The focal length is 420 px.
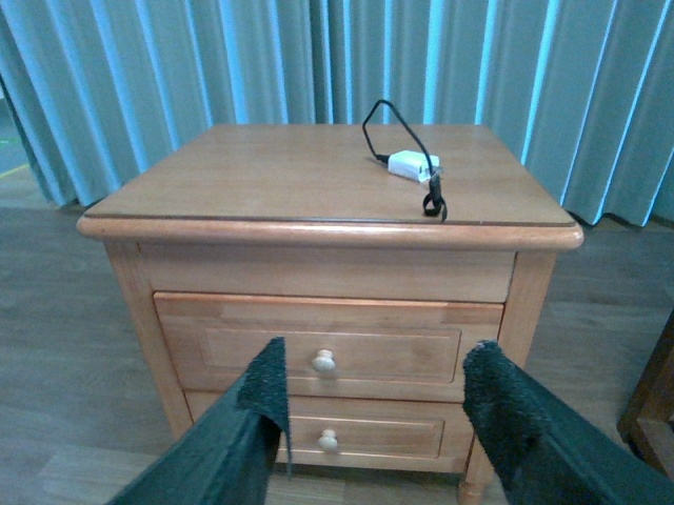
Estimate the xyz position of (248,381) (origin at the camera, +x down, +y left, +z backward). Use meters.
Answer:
(0.024, 0.017, -0.080)

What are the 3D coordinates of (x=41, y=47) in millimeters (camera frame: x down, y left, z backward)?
(-683, 962, -1349)

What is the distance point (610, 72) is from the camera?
1.198m

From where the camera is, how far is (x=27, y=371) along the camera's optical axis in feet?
2.981

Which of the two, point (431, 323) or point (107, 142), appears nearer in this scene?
point (431, 323)

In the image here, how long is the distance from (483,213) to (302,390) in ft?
0.975

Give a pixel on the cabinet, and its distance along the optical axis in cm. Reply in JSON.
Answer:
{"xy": [316, 200], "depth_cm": 43.4}

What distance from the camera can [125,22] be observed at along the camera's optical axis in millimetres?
1281

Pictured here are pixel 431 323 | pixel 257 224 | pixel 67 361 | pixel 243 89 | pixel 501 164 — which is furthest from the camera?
pixel 243 89

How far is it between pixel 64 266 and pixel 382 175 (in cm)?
120.3

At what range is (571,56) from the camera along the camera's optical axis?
117.8 centimetres

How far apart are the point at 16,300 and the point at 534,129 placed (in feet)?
5.256

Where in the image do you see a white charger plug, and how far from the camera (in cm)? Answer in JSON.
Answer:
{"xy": [413, 165], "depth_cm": 46.8}

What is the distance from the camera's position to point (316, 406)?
1.732 ft

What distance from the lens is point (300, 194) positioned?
44.9 centimetres

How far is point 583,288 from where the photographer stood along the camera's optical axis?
1.106 m

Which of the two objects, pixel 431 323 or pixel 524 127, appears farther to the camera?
pixel 524 127

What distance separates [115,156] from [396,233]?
1481 millimetres

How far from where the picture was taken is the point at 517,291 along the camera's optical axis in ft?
1.361
